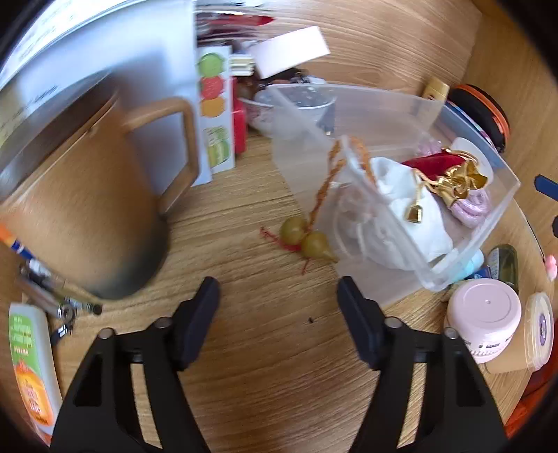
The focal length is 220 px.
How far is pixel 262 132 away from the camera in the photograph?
0.193 metres

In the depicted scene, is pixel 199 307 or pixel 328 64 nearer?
pixel 199 307

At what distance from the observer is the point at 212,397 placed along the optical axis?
0.281ft

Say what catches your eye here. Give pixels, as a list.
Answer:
- orange braided cord (319, 200)

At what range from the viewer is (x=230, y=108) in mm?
129

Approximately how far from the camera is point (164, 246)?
0.126 metres

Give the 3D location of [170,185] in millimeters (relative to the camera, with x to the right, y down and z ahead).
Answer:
(-68, -27, 121)

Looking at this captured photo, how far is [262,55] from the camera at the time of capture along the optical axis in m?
0.133

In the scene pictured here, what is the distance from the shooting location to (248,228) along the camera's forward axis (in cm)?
14.7

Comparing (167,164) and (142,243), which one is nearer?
(142,243)

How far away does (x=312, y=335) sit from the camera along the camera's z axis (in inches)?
4.37

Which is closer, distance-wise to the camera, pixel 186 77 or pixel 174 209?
pixel 186 77

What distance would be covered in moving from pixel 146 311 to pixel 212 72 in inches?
5.88

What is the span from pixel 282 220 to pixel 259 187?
0.117ft

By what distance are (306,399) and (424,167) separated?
190 mm

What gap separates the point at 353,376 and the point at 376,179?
0.388 ft

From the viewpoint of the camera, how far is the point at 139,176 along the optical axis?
88 millimetres

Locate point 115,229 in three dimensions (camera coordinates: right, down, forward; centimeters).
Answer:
(-7.1, 0.0, 7.4)
